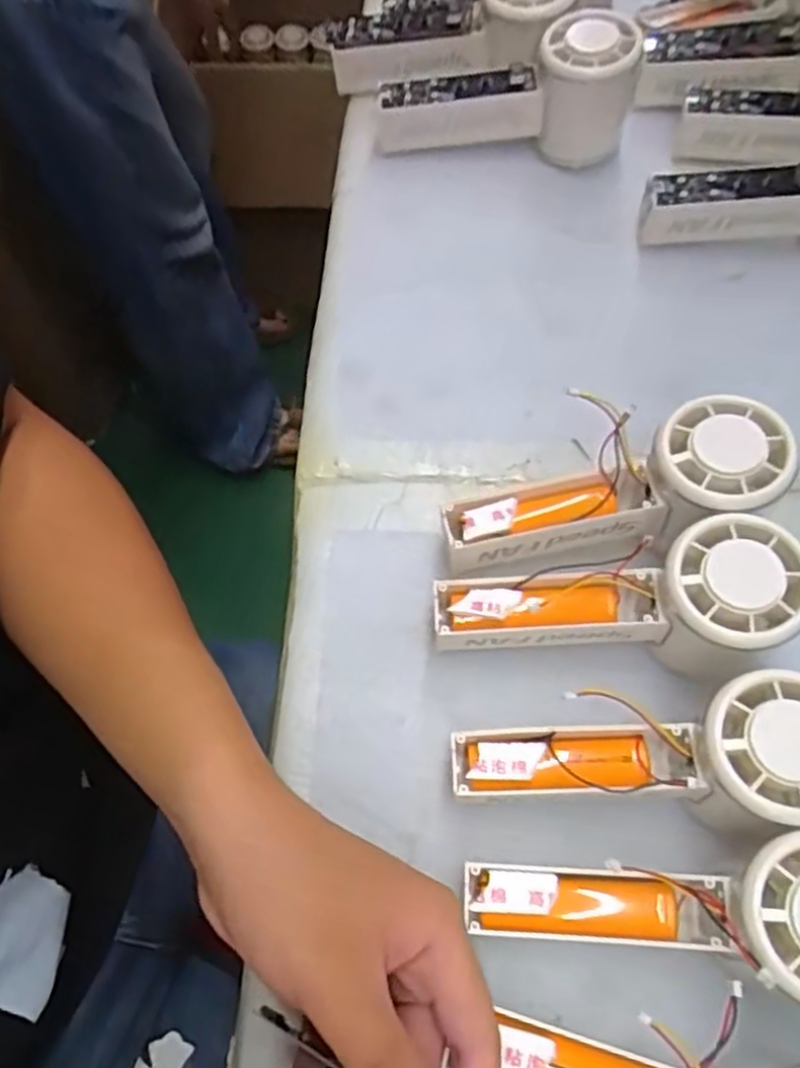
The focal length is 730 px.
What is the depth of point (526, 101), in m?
0.417
